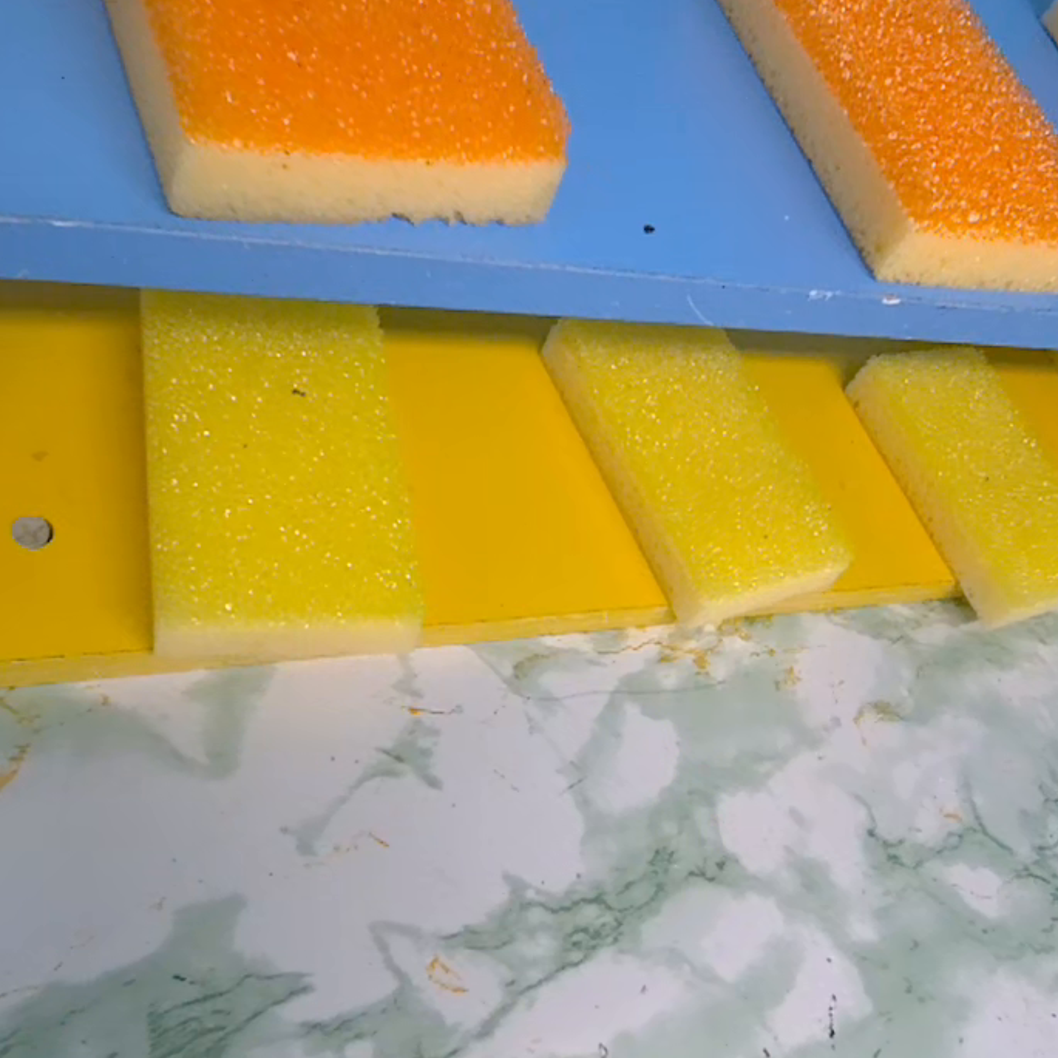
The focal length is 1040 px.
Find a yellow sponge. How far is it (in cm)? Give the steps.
Position in the image: (275, 454)
Opposite edges: (146, 478), (404, 466)
Size in the image = sqrt((404 - 146)^2 + (478 - 466)^2) = 258 px
Physical size ≈ 7.0 cm
Depth = focal length * physical size / size in the image = 1040 * 7.0 / 258 = 28.2 cm
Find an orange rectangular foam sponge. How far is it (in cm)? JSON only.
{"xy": [337, 76], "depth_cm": 17.8}
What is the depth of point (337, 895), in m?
0.273
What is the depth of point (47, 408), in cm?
29.5
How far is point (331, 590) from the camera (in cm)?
28.0
